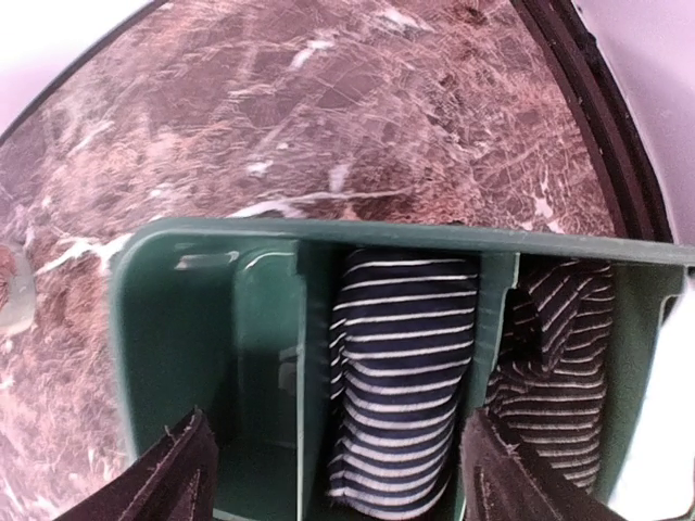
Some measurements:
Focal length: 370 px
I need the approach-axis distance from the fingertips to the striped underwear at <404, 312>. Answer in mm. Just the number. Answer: 34
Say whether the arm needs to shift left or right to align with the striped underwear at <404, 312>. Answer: right
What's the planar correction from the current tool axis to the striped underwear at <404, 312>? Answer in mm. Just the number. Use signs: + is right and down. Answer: (20, -24)
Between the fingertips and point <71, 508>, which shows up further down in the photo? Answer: point <71, 508>
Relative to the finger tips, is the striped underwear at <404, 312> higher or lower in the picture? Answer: higher
